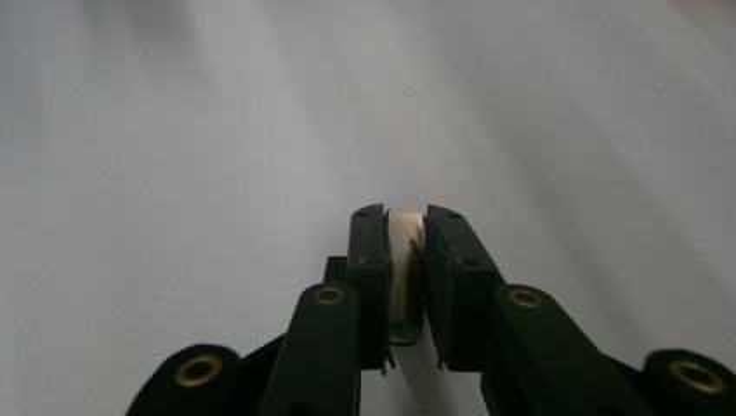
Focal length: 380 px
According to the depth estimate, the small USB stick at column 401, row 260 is 0.09 metres from the camera.
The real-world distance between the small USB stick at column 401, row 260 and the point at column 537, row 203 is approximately 0.05 metres.
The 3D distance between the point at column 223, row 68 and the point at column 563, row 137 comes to 0.13 metres.
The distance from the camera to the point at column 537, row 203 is 0.12 metres.
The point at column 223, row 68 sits 0.14 metres from the camera.
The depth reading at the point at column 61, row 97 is 0.14 metres.
